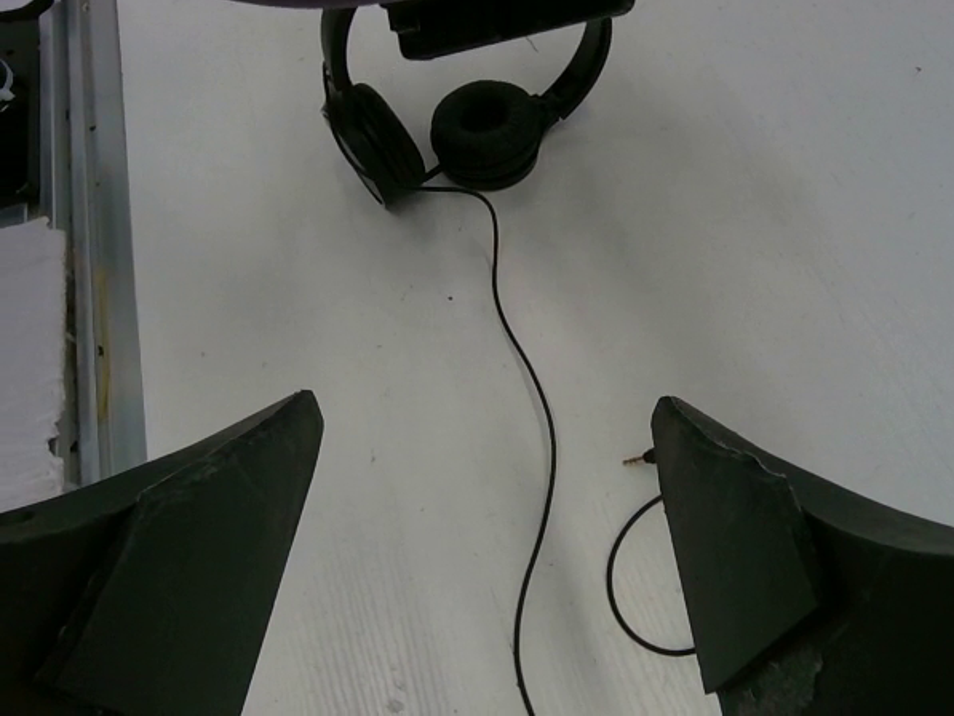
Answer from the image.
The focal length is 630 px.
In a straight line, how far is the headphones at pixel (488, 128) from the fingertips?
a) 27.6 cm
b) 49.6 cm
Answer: a)
